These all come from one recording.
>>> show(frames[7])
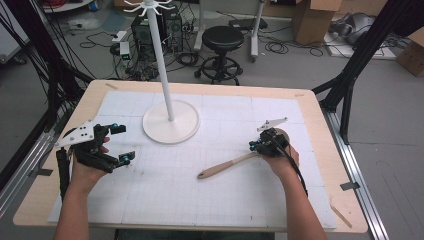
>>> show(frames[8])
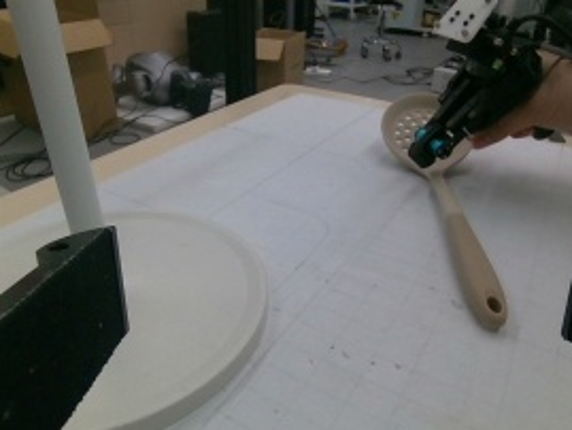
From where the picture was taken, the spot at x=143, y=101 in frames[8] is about 112.1 inches away.
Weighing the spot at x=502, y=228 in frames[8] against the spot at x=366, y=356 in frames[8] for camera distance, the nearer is the spot at x=366, y=356 in frames[8].
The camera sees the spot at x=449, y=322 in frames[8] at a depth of 12.0 inches.
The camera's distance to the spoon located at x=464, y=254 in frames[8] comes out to 13.8 inches.
